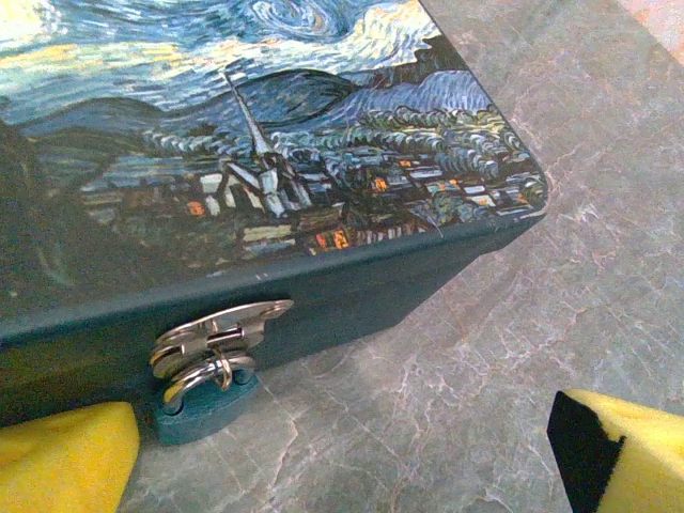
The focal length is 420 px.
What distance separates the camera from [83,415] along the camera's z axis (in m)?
0.082

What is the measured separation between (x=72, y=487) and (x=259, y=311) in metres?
0.046

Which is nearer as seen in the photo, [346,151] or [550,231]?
[346,151]

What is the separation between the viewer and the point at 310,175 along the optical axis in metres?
0.077

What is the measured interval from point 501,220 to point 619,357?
15.0 centimetres

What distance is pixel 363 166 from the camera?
0.274 feet

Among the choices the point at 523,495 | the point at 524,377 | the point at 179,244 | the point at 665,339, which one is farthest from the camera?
the point at 665,339

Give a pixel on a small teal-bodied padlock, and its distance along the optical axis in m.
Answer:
(205, 408), 0.099 m

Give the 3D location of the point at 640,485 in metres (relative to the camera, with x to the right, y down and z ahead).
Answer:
(0.049, 0.037, 0.067)

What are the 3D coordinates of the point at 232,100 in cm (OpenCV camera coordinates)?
(-2.0, -3.0, 8.0)

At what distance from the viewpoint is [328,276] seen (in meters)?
0.072

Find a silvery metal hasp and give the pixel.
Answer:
(219,326)

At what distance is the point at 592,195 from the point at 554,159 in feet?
0.104

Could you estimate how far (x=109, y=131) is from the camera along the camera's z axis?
0.218ft

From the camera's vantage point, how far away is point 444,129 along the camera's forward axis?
100mm

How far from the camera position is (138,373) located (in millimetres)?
83

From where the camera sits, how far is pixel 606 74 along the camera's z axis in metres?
0.373

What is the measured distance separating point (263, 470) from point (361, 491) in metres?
0.030

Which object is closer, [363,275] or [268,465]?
[363,275]
